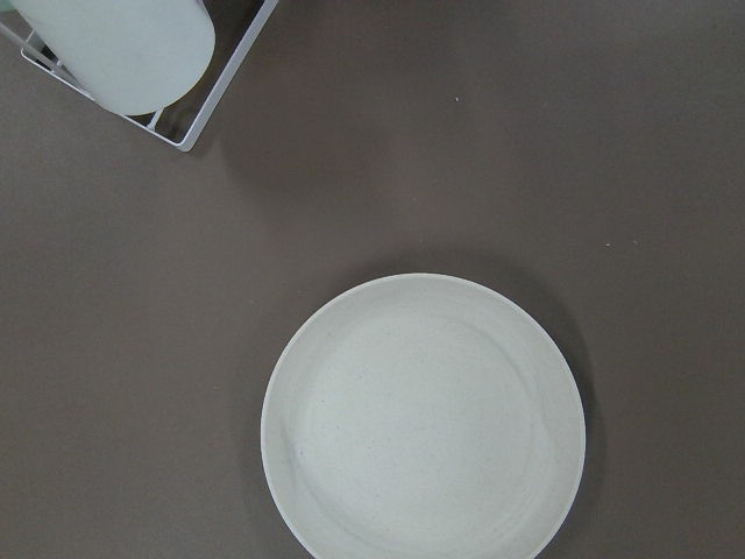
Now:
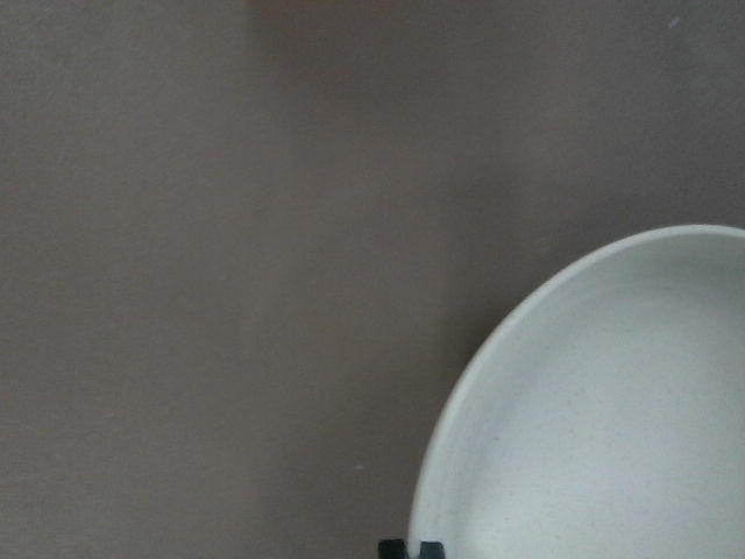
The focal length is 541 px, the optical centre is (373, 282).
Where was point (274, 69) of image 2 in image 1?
[261, 169]
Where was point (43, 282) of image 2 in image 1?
[176, 322]
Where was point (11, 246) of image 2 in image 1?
[154, 308]
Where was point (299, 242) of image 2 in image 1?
[303, 260]
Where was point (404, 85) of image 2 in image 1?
[335, 154]
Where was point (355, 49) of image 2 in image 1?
[302, 143]
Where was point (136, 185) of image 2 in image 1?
[208, 256]
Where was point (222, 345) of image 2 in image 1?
[278, 328]
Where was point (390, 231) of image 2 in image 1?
[352, 238]
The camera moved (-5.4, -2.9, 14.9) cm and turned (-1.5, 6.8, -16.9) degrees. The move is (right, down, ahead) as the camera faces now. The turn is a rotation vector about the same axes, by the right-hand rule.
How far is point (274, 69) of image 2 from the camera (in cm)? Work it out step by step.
In image 1: (261, 169)
Lens distortion: small
Corrected for the turn = (261, 169) rotated by (1.5, -6.8, 16.9) degrees = (234, 113)
Parallax in y = 113 − 69 = 44 px
Pixels from centre = 113 − 282 = -169 px
Depth = (focal length × move down − pixels from centre × move ahead) / parallax = (541 × (-2.9) − (-169) × 14.9) / 44 = (-1568.9 − (-2518.1)) / 44 = 949.2 / 44 = 21.6 cm
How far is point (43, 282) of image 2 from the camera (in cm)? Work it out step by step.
In image 1: (176, 322)
Lens distortion: small
Corrected for the turn = (176, 322) rotated by (1.5, -6.8, 16.9) degrees = (99, 238)
Parallax in x = 99 − 43 = 56 px
Pixels from centre = 99 − 373 = -274 px
Depth = (focal length × move right − pixels from centre × move ahead) / parallax = (541 × (-5.4) − (-274) × 14.9) / 56 = (-2921.4 − (-4082.6)) / 56 = 1161.2 / 56 = 20.7 cm
